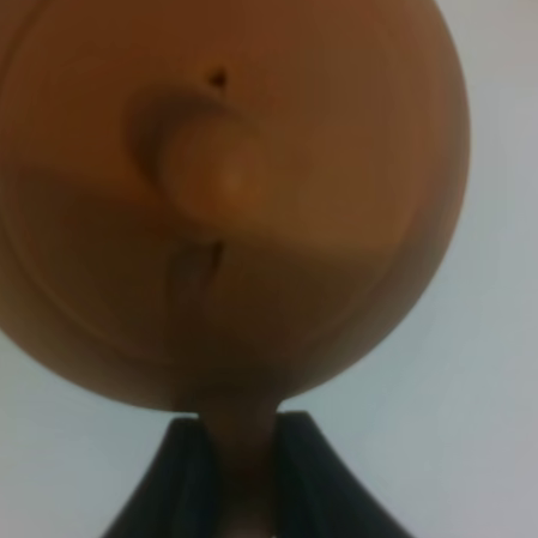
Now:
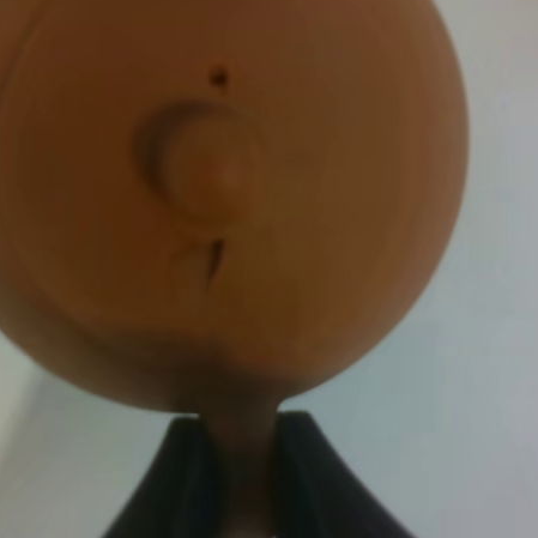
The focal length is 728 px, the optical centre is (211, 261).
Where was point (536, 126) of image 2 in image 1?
[477, 192]
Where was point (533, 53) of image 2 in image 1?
[496, 122]
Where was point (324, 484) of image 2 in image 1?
on the gripper
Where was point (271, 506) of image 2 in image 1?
on the gripper
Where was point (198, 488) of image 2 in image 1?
on the gripper
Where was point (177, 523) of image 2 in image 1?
on the gripper
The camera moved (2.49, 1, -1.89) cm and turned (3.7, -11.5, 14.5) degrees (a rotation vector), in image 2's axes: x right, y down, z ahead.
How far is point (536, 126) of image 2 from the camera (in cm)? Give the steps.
In image 1: (477, 192)
Lens distortion: small
With the camera's turn undone = (477, 192) rotated by (-3.7, 11.5, -14.5) degrees = (631, 145)
Disparity in x = 631 - 536 = 95 px
Pixels from centre = 631 - 211 = 420 px
Depth = (focal length · move right - pixels from centre · move ahead) / disparity = (728 · 2.49 - 420 · (-1.89)) / 95 = (1812.72 - (-793.8)) / 95 = 2606.52 / 95 = 27.4 cm
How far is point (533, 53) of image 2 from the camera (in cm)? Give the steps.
In image 1: (496, 122)
Lens distortion: small
With the camera's turn undone = (496, 122) rotated by (-3.7, 11.5, -14.5) degrees = (630, 66)
Disparity in x = 630 - 533 = 97 px
Pixels from centre = 630 - 211 = 419 px
Depth = (focal length · move right - pixels from centre · move ahead) / disparity = (728 · 2.49 - 419 · (-1.89)) / 97 = (1812.72 - (-791.91)) / 97 = 2604.63 / 97 = 26.9 cm
